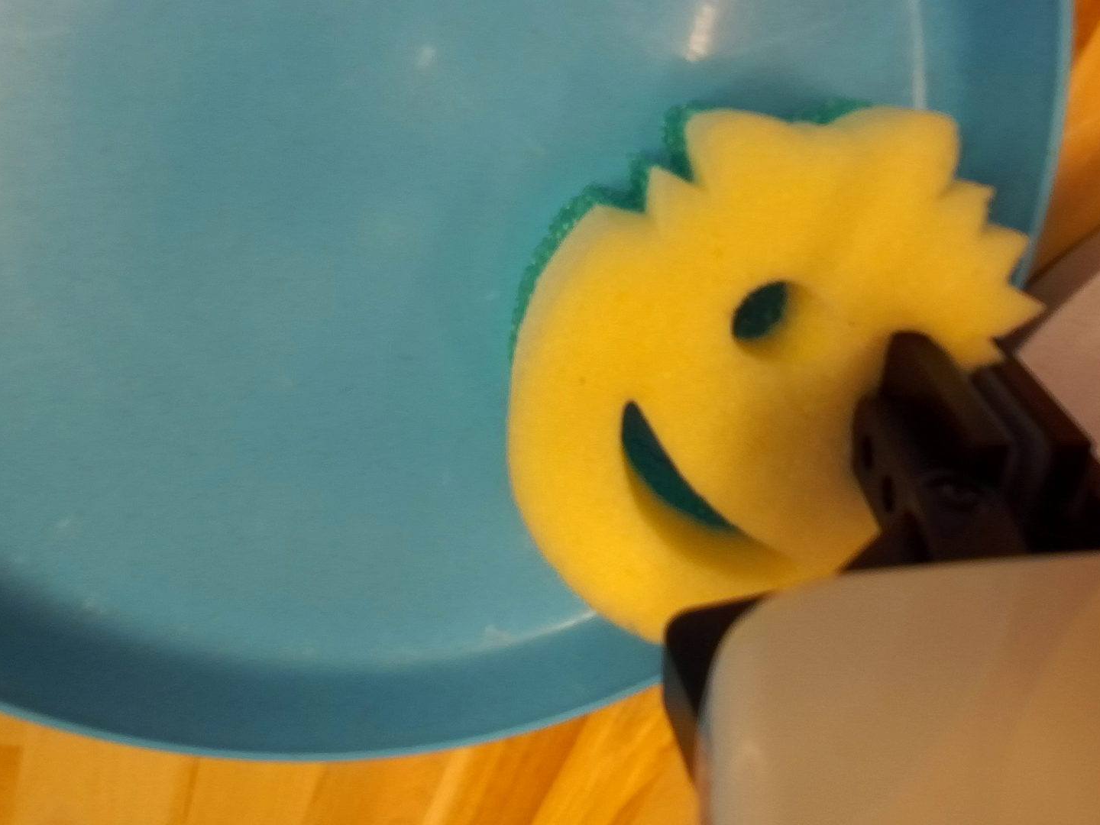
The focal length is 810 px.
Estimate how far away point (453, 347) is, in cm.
17.0
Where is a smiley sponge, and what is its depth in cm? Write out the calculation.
Location: (797, 241)
Edge pixels: (534, 537), (954, 167)
Span in the image = sqrt((954 - 534)^2 + (537 - 167)^2) = 560 px
True span ≈ 9.9 cm
Depth = focal length * true span / span in the image = 810 * 9.9 / 560 = 14.3 cm
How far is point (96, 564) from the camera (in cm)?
17.4
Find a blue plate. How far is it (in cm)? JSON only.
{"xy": [226, 193], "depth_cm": 14.5}
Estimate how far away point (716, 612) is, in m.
0.104
